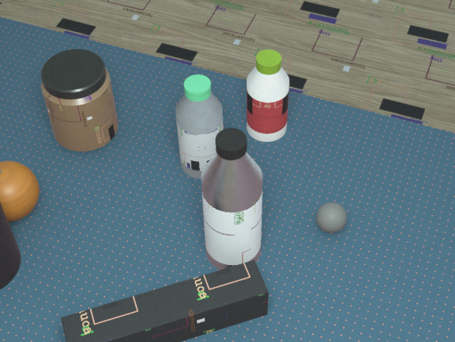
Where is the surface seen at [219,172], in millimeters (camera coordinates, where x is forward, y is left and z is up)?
(747, 8, -2)

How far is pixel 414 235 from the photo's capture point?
881mm

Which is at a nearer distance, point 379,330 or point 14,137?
point 379,330

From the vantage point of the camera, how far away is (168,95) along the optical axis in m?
1.036

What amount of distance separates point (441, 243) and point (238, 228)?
9.70 inches

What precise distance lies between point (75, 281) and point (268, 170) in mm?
268

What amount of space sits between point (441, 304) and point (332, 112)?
303 mm

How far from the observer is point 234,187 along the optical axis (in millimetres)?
749

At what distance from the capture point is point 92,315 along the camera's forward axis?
0.768 meters

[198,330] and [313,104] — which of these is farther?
[313,104]

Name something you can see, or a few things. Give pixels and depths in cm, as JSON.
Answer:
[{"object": "ball", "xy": [331, 217], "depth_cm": 86.0}, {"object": "bottle", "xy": [197, 125], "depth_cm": 87.0}]

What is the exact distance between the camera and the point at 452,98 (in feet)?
7.530

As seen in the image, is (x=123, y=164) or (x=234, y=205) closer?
(x=234, y=205)

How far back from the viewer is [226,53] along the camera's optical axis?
2.442 metres

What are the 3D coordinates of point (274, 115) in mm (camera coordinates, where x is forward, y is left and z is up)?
(943, -57, 67)

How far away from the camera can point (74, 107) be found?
2.974 feet

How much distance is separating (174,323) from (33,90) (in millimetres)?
436

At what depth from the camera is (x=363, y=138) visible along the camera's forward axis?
97.9 cm
